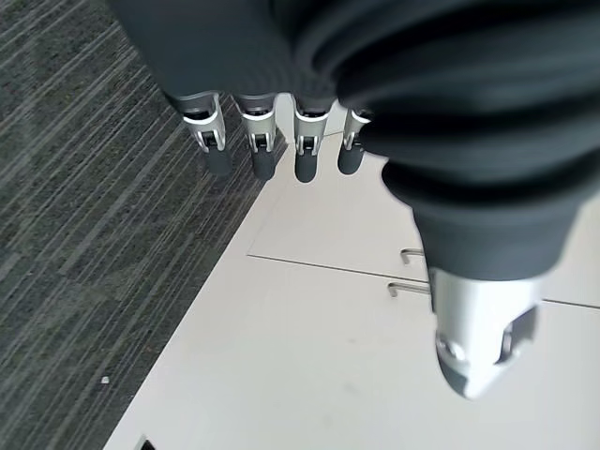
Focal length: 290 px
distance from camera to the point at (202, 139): 140 millimetres
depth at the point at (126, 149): 578 millimetres
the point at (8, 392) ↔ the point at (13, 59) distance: 536 millimetres
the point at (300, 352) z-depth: 473 millimetres
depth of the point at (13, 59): 446 millimetres
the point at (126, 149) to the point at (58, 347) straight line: 385 millimetres
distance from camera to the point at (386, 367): 391 millimetres
